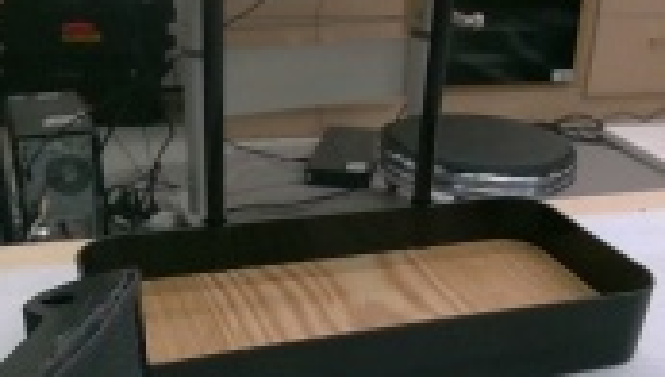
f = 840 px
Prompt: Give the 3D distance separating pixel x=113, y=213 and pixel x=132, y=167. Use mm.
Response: About 480 millimetres, straight-line.

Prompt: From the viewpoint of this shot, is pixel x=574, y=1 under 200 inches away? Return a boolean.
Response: True

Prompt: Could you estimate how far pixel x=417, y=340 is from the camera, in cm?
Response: About 27 centimetres.

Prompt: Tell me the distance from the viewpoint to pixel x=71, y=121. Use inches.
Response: It's 66 inches away.

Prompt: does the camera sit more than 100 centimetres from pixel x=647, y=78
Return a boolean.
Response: True

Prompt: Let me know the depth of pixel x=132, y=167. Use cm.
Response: I'd say 251 centimetres.

